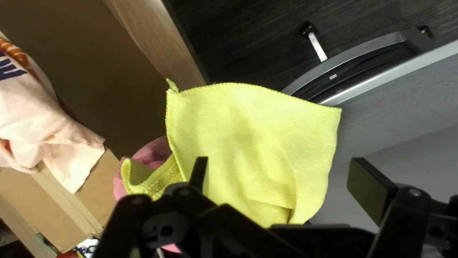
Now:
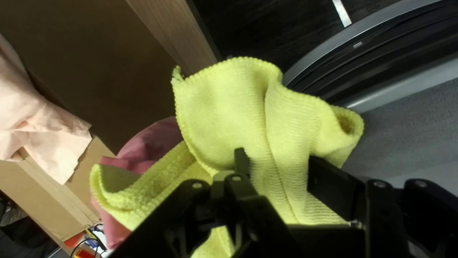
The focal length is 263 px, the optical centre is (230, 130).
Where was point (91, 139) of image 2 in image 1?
[104, 151]
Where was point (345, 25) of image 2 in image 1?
[321, 60]
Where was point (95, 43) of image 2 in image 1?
[109, 74]
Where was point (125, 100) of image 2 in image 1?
[131, 121]
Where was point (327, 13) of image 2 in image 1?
[307, 51]
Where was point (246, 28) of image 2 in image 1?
[236, 63]
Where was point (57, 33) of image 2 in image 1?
[79, 66]
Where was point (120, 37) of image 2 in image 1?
[128, 69]
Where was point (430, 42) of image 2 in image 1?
hidden
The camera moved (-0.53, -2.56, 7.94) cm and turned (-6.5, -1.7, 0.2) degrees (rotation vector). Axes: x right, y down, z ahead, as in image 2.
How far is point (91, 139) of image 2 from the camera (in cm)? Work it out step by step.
In image 1: (104, 151)
Lens distortion: small
With the camera's turn undone = (104, 151) rotated by (6.5, 1.7, -0.2) degrees = (114, 121)
Shift in x = 114 - 91 = 23 px
Pixels from centre = 114 - 230 = -116 px
Depth = (focal length × move right - pixels from centre × move ahead) / shift = (263 × (-0.53) - (-116) × 7.94) / 23 = (-139.39 - (-921.04)) / 23 = 781.65 / 23 = 34.0 cm
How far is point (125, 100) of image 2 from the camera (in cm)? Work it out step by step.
In image 1: (131, 121)
Lens distortion: small
With the camera's turn undone = (131, 121) rotated by (6.5, 1.7, -0.2) degrees = (139, 91)
Shift in x = 139 - 125 = 14 px
Pixels from centre = 139 - 230 = -91 px
Depth = (focal length × move right - pixels from centre × move ahead) / shift = (263 × (-0.53) - (-91) × 7.94) / 14 = (-139.39 - (-722.54)) / 14 = 583.15 / 14 = 41.7 cm
